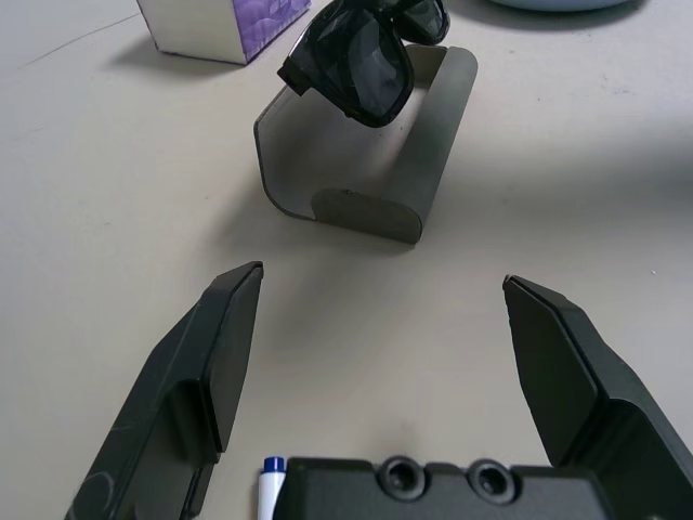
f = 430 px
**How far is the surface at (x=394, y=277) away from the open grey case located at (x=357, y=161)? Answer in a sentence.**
The distance separating the surface at (x=394, y=277) and the open grey case located at (x=357, y=161) is roughly 8.8 cm.

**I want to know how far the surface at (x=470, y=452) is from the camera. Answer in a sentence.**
The distance between the lens and the surface at (x=470, y=452) is 15.1 cm.

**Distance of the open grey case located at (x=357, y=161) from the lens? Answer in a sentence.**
The range from the camera to the open grey case located at (x=357, y=161) is 25.7 cm.

